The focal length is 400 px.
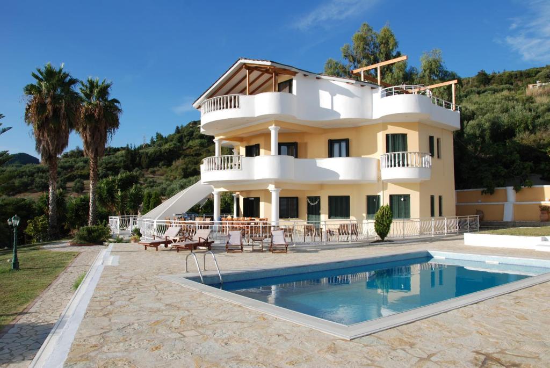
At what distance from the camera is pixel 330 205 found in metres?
23.6

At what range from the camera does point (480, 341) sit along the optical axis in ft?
17.9

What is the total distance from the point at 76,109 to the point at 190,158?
3615cm

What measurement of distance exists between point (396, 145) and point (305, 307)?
1565 cm

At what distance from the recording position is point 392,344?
5234mm

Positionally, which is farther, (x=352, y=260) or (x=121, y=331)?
(x=352, y=260)

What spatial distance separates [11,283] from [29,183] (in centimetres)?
4900

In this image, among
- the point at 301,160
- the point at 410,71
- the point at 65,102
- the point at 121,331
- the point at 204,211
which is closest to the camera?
the point at 121,331

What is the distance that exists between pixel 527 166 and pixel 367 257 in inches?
770

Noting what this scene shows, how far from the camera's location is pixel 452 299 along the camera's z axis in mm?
7703

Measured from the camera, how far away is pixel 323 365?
4574mm

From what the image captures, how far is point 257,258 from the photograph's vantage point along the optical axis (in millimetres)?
14609

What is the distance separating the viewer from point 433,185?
76.9 feet

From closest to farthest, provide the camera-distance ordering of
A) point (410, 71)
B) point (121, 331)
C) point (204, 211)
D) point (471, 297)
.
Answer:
1. point (121, 331)
2. point (471, 297)
3. point (204, 211)
4. point (410, 71)

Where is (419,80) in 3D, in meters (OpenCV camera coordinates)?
(13.66, -9.73, 38.12)

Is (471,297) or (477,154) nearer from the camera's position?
(471,297)

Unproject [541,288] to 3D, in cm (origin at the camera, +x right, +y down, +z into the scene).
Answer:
(589, 232, 894)

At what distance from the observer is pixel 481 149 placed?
29.8m

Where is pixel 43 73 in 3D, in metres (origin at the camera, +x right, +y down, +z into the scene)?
(-15.21, -7.26, 26.52)

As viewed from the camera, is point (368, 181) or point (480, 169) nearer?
point (368, 181)

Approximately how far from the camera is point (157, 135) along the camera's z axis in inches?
3147

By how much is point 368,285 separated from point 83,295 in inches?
288

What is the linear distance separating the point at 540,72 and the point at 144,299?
247 feet
